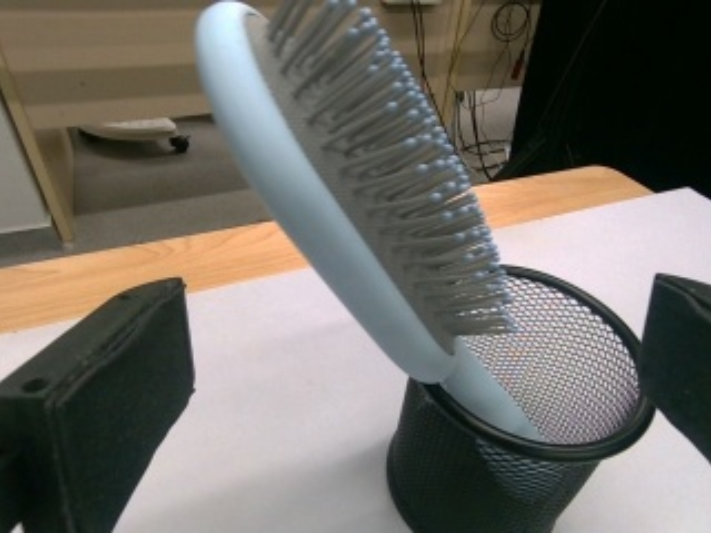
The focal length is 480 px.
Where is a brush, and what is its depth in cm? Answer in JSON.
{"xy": [352, 167], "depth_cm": 10.1}
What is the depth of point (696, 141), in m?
1.23
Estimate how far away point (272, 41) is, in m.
0.10
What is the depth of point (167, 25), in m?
1.12
